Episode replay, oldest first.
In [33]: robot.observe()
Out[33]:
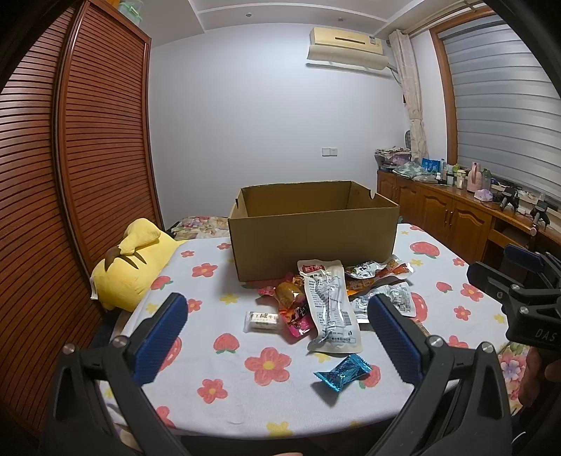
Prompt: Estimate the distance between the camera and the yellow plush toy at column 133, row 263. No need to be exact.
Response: Judging by eye, the yellow plush toy at column 133, row 263 is 56cm from the camera.

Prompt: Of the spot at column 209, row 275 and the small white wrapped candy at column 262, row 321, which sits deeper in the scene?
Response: In this photo, of the spot at column 209, row 275 and the small white wrapped candy at column 262, row 321, the more distant one is the spot at column 209, row 275.

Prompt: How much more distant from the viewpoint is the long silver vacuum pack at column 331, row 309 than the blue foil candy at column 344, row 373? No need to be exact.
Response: The offset in depth of the long silver vacuum pack at column 331, row 309 relative to the blue foil candy at column 344, row 373 is 9cm.

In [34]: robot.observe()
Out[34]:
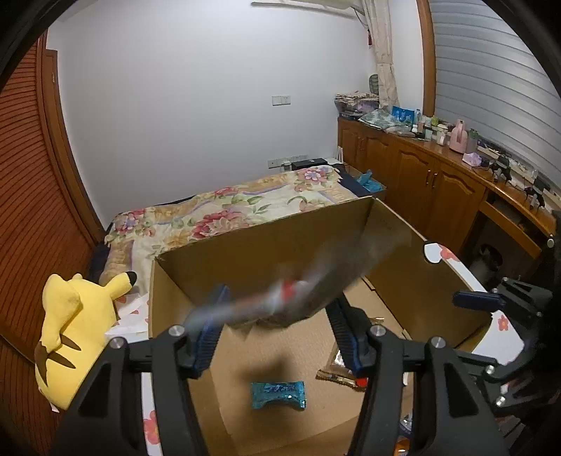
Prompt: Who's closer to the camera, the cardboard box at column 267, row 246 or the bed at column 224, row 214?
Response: Checking the cardboard box at column 267, row 246 against the bed at column 224, row 214, the one with less depth is the cardboard box.

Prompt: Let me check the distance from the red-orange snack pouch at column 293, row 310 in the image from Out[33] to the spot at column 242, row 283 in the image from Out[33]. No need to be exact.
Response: As the crow flies, the red-orange snack pouch at column 293, row 310 in the image from Out[33] to the spot at column 242, row 283 in the image from Out[33] is 13cm.

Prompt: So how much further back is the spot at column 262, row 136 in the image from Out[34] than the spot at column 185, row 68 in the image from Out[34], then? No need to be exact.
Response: Along the optical axis, the spot at column 262, row 136 in the image from Out[34] is offset behind the spot at column 185, row 68 in the image from Out[34] by 60cm.

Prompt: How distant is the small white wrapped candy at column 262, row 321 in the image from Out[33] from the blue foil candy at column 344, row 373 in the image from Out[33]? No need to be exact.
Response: distance from the blue foil candy at column 344, row 373 in the image from Out[33] to the small white wrapped candy at column 262, row 321 in the image from Out[33] is roughly 13cm

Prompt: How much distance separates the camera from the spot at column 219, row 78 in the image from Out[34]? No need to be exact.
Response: The depth of the spot at column 219, row 78 in the image from Out[34] is 137cm.

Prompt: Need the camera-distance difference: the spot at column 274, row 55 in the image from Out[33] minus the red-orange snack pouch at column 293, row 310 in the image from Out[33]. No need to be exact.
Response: The offset in depth of the spot at column 274, row 55 in the image from Out[33] relative to the red-orange snack pouch at column 293, row 310 in the image from Out[33] is 140cm.

